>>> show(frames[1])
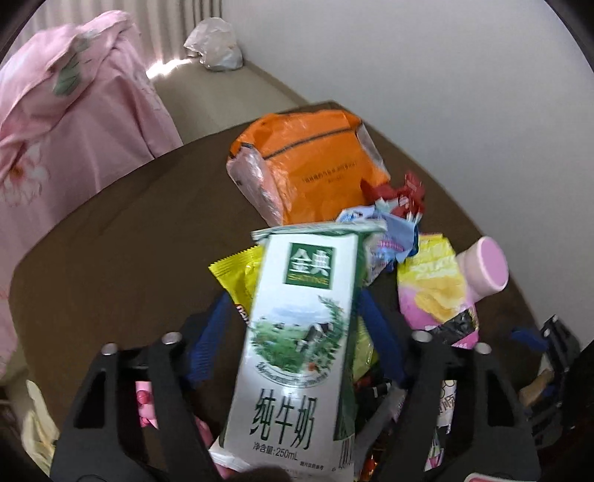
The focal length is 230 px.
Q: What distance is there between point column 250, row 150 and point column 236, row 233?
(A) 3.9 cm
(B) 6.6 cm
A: B
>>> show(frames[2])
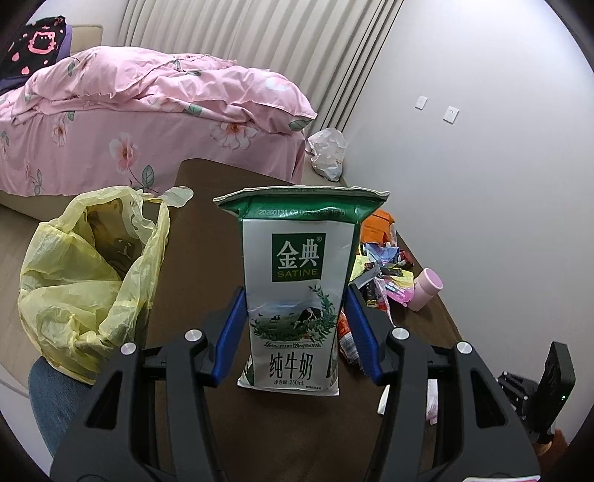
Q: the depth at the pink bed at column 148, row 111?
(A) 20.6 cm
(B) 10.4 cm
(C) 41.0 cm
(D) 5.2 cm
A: C
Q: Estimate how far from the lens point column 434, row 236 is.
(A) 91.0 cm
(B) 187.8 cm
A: A
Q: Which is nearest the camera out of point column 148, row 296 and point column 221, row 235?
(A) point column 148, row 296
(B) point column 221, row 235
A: A
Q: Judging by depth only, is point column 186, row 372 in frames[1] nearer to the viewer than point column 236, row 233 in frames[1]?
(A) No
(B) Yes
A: B
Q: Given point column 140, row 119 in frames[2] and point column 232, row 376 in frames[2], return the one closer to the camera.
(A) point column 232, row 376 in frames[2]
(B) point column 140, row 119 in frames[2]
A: A
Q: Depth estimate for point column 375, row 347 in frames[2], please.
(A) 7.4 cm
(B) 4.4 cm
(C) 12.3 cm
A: A
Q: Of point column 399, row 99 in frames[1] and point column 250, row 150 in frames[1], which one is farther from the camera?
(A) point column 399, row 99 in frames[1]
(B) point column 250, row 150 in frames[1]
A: A
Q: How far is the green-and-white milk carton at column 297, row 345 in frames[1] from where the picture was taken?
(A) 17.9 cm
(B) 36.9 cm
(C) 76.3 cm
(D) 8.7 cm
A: D
